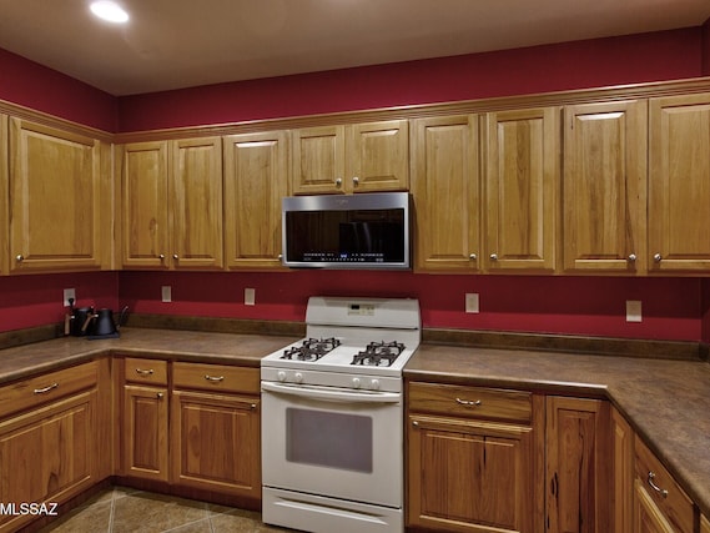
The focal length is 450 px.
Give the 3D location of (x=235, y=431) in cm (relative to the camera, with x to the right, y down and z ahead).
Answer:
(-66, 91, 244)

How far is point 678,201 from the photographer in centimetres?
212

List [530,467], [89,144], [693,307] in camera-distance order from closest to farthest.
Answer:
[530,467], [693,307], [89,144]

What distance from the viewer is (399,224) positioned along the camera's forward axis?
2433 mm

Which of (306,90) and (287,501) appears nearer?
(287,501)

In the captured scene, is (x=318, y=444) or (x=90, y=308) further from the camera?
(x=90, y=308)

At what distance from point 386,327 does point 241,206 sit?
1.18 meters

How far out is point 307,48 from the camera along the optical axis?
2.64 m

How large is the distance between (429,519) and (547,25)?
2595mm

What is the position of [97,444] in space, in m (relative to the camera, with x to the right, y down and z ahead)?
(-1.51, 1.04, 2.59)

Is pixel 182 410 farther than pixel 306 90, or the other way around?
pixel 306 90

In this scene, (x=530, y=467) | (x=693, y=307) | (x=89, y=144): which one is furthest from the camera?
(x=89, y=144)

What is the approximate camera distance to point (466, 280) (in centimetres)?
272

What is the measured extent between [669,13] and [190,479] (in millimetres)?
3548

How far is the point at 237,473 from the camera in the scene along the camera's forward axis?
96.2 inches

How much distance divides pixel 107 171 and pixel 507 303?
272 cm

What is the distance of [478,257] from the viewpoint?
2411 millimetres

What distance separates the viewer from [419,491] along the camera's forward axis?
2.16 metres

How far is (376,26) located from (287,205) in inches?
42.6

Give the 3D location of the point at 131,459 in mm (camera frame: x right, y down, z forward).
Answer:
(-1337, 1157, 2645)

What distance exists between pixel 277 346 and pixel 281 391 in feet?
1.49

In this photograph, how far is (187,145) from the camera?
286cm

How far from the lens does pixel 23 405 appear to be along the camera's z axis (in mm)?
2141
